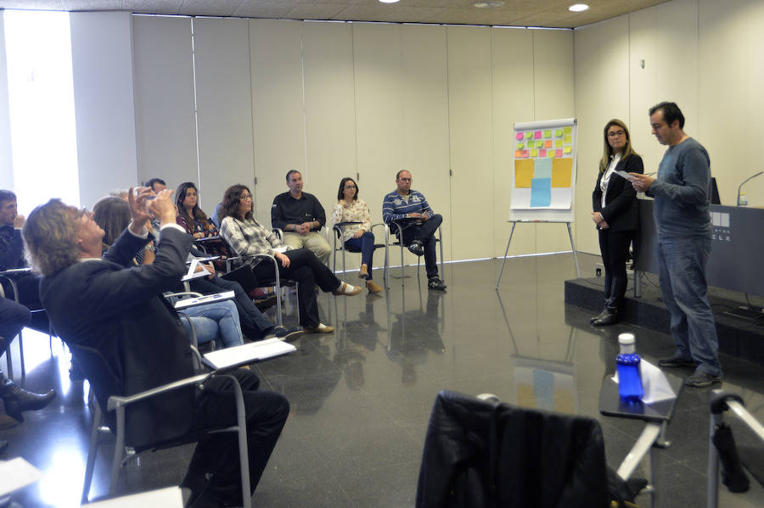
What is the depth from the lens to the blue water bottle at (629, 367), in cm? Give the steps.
Opposite edges: (625, 332), (631, 402)
Actual span across the line of sight ≈ 21.9 cm
Span in the image = sqrt((631 - 625)^2 + (402 - 332)^2) = 70 px
Focal length ≈ 690 px
Depth = focal length * actual span / span in the image = 690 * 21.9 / 70 = 215.9 cm
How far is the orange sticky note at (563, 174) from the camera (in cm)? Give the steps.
Opposite edges: (562, 158), (562, 187)
Actual span across the line of sight ≈ 30.8 cm
Span in the image = 187 - 158 = 29 px
Depth = focal length * actual span / span in the image = 690 * 30.8 / 29 = 732.8 cm
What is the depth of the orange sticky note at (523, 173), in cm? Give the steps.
Opposite edges: (523, 159), (523, 188)
Actual span across the line of sight ≈ 31.6 cm
Span in the image = 188 - 159 = 29 px
Depth = focal length * actual span / span in the image = 690 * 31.6 / 29 = 751.9 cm
